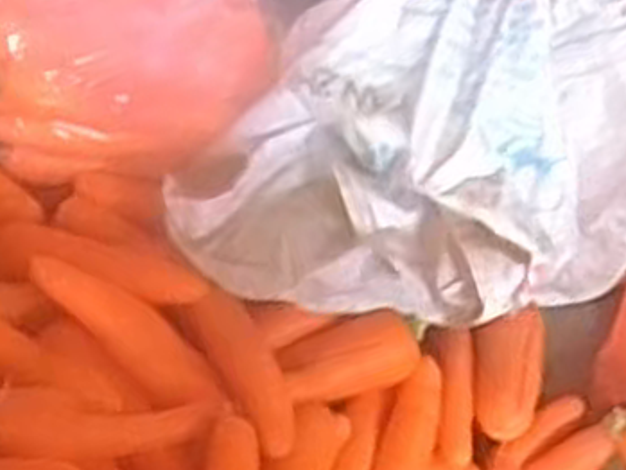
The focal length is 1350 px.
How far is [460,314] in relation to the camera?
110.0 centimetres

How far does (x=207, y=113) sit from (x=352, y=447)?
14.57 inches

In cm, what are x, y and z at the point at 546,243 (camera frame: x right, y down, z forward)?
(18.4, 0.8, 110.4)

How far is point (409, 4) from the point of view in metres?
1.219

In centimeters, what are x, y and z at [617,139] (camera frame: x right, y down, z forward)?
(28.4, -8.8, 131.5)

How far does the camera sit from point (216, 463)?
1008 millimetres

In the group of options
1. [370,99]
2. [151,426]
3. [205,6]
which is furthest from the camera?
[205,6]

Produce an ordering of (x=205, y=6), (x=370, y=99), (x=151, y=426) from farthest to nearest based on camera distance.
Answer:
1. (x=205, y=6)
2. (x=370, y=99)
3. (x=151, y=426)

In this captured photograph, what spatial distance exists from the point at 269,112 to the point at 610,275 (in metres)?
0.418

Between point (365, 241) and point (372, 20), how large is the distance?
205 millimetres

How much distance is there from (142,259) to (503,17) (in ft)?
1.223

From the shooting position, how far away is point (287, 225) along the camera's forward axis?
1.193 m

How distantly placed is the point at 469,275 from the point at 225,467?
24.7 centimetres

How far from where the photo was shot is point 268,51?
1.318 meters

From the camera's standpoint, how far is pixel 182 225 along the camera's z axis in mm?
1180

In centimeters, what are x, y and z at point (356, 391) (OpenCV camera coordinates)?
(3.7, 13.5, 116.2)

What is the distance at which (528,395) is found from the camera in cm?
120.8

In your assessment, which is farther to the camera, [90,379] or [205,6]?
[205,6]

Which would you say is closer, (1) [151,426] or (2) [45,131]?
(1) [151,426]

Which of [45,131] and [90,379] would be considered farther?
[45,131]

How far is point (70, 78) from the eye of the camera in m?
1.236

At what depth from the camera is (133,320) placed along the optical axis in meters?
1.100

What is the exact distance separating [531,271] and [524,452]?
0.212 m
